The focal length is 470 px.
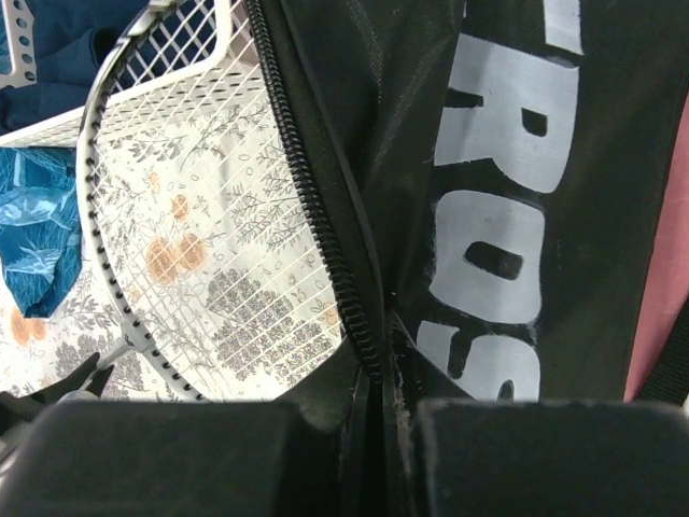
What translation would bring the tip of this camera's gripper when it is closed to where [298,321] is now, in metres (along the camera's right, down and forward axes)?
(-0.044, 0.026, 0.192)

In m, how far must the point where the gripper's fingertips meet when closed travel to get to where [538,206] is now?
0.11

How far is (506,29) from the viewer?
0.20 metres

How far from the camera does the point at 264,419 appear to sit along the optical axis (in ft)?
0.11

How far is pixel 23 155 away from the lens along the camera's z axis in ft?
1.51

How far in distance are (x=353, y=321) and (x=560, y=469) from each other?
0.07 metres

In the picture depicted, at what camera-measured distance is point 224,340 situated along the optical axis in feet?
1.26

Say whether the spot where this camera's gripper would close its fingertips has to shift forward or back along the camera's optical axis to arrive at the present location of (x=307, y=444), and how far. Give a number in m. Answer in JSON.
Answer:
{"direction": "back", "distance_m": 0.110}

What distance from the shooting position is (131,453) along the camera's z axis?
0.03 m

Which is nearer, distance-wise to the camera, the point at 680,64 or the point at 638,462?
the point at 638,462

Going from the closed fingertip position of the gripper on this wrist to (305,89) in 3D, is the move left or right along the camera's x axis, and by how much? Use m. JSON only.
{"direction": "left", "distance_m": 0.019}

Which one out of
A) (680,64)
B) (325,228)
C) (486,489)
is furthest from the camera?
(680,64)

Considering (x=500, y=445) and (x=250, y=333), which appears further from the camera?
(x=250, y=333)

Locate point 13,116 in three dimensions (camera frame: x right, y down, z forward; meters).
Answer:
(-0.252, -0.108, 0.374)

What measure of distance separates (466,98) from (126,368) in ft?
1.35

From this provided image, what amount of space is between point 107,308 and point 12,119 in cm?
18.5

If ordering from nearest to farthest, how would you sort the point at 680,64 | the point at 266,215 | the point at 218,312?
the point at 680,64 → the point at 266,215 → the point at 218,312

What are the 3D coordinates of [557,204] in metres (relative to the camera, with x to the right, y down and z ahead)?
(0.099, -0.025, 0.210)

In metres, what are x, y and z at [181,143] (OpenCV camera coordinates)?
(-0.131, -0.093, 0.387)

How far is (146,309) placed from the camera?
0.44 metres

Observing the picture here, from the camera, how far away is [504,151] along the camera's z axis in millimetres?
208

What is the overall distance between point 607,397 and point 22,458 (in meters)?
0.25

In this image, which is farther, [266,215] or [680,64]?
[266,215]

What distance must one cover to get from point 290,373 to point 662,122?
0.919 ft

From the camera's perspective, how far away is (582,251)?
0.21 m

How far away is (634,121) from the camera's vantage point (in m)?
0.20

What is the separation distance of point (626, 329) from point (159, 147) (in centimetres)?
36.9
